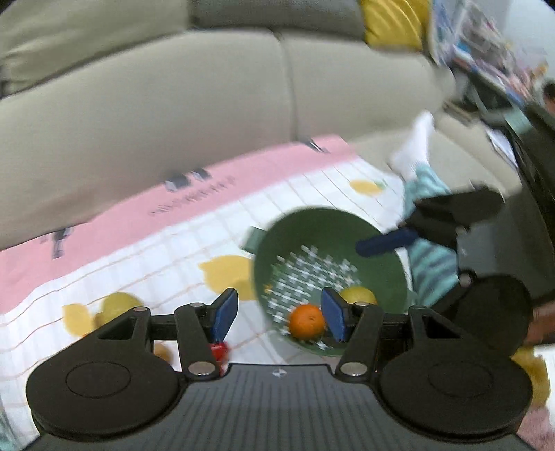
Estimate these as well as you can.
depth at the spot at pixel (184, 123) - 42.9 centimeters
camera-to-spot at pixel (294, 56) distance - 48.2 centimeters
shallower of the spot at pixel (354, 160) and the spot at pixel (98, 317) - the spot at pixel (98, 317)
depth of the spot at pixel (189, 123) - 43.4 centimeters
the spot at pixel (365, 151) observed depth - 62.0 centimeters
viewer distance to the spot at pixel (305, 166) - 51.1 centimeters
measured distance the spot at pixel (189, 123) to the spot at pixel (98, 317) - 36.4 centimeters
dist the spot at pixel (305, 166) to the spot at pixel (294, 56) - 26.3 centimeters
